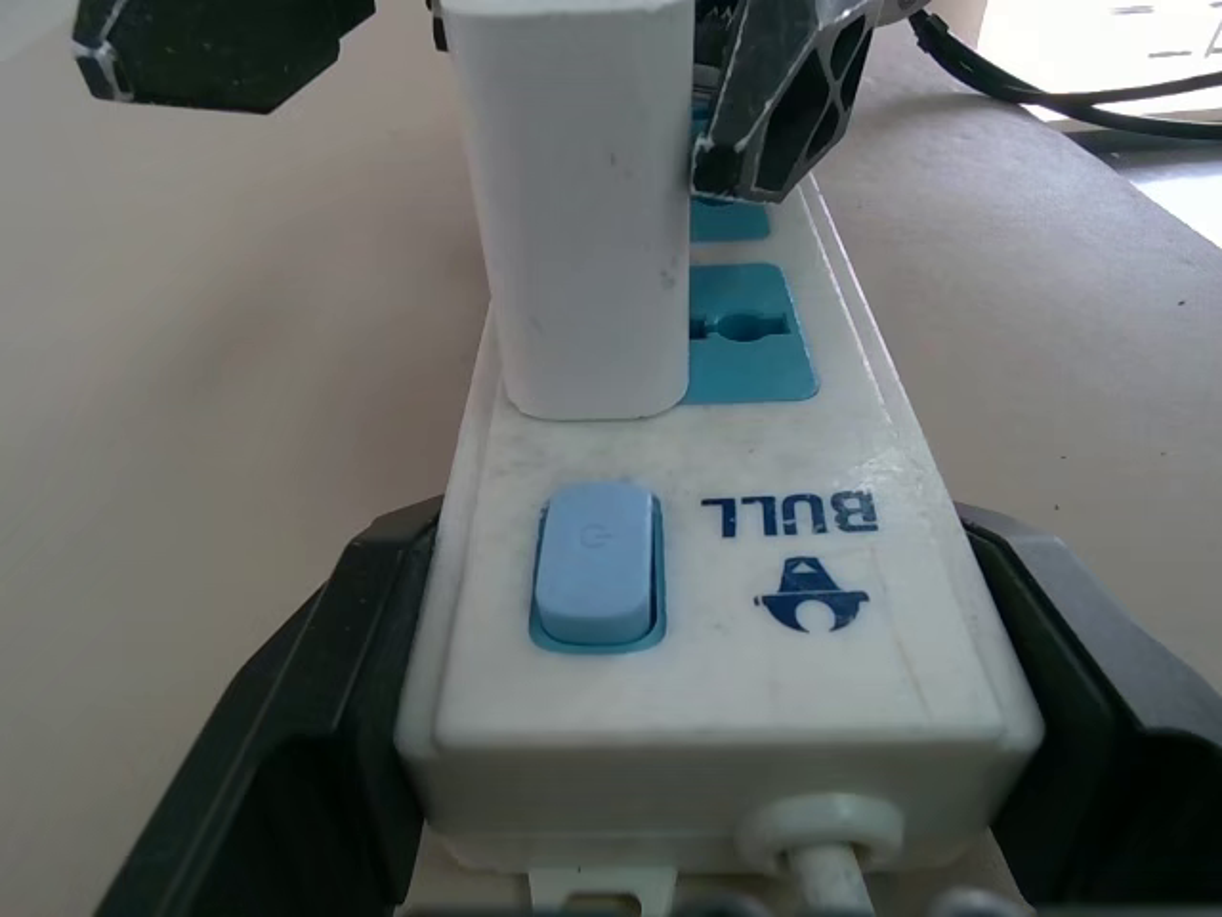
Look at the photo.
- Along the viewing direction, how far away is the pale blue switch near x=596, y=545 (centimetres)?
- around 7.2 centimetres
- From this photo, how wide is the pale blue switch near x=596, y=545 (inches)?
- around 0.4 inches
